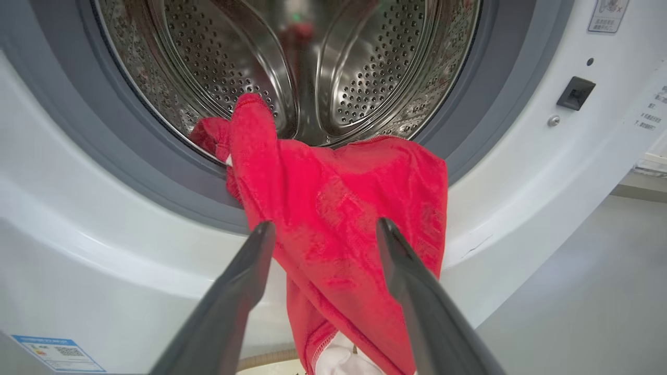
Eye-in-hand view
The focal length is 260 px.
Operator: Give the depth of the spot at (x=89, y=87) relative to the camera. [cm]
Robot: 15.3 centimetres.
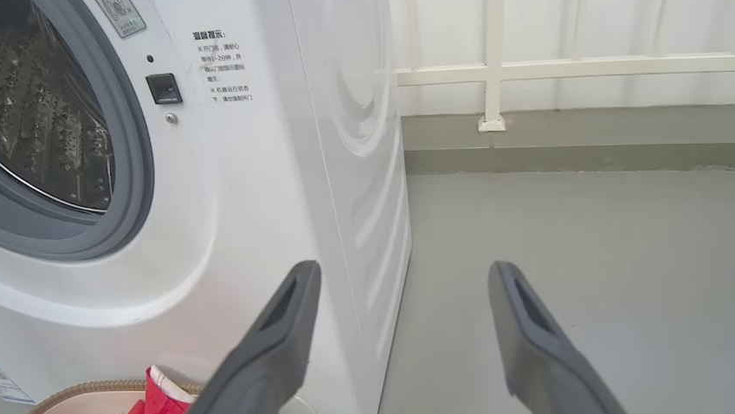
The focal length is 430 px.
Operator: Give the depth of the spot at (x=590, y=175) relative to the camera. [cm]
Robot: 98.3 centimetres.
